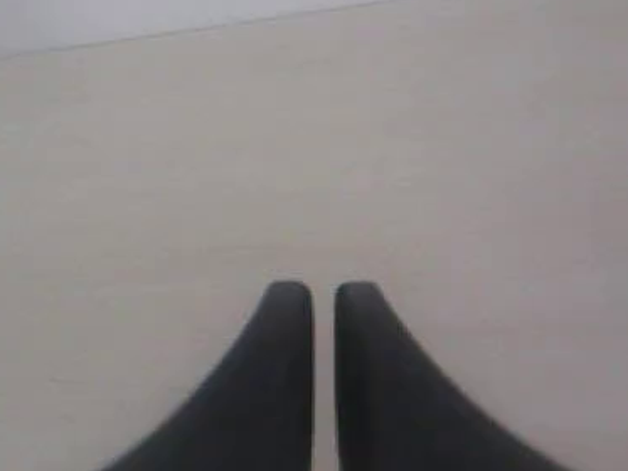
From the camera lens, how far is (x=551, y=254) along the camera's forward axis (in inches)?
14.97

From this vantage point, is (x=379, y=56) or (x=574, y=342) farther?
(x=379, y=56)

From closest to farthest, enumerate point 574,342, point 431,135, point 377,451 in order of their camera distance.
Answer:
point 377,451 < point 574,342 < point 431,135

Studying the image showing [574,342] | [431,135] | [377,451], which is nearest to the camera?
[377,451]

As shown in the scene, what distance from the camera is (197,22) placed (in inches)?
24.28

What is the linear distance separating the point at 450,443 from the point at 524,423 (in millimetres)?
256

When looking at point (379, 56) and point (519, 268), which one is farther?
point (379, 56)

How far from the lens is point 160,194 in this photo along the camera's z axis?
1.532ft

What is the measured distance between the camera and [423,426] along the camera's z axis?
0.076m

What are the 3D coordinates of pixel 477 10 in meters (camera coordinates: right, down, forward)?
(0.119, -0.164, 0.590)

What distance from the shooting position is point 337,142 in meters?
0.481

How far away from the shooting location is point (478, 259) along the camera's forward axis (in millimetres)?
386

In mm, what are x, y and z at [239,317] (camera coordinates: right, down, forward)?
(-33, 37, 381)

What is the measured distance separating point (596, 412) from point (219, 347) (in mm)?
156

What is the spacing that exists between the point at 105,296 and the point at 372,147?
17.0 centimetres

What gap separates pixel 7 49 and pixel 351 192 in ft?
1.098

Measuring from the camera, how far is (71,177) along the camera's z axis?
1.625 ft

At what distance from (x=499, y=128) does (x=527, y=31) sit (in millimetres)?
124

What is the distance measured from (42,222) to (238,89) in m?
0.160

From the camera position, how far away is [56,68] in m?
0.619

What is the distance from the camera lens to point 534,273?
0.373 metres

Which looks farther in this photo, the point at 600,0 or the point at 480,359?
the point at 600,0

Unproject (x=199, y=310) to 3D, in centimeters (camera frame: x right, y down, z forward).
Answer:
(-5.3, 3.4, 38.8)
